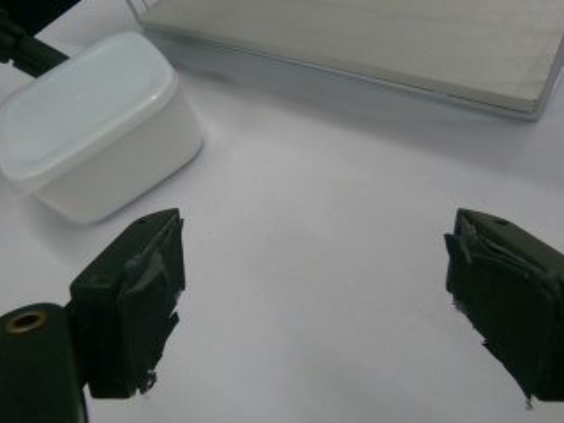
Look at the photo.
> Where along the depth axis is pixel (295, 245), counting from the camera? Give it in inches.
The camera is 9 inches from pixel (295, 245).
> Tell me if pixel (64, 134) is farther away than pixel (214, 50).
No.
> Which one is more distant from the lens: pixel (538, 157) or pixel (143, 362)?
Probably pixel (538, 157).
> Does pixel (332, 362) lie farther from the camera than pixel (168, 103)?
No.
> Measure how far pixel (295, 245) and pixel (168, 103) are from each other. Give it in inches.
5 inches
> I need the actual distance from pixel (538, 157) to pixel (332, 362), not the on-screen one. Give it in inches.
Roughly 6 inches in a straight line.
